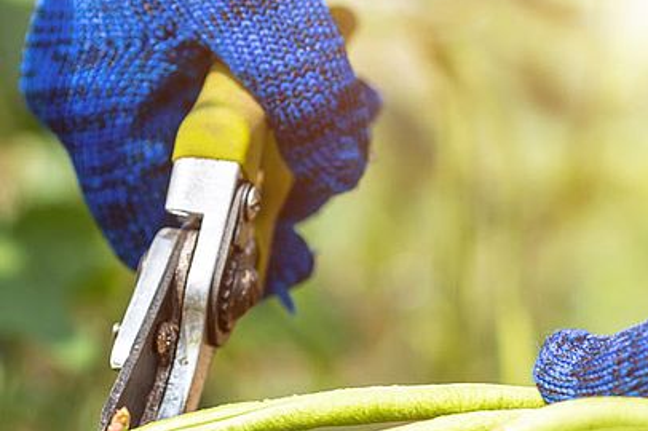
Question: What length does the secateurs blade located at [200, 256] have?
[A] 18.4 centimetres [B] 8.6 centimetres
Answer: [B]

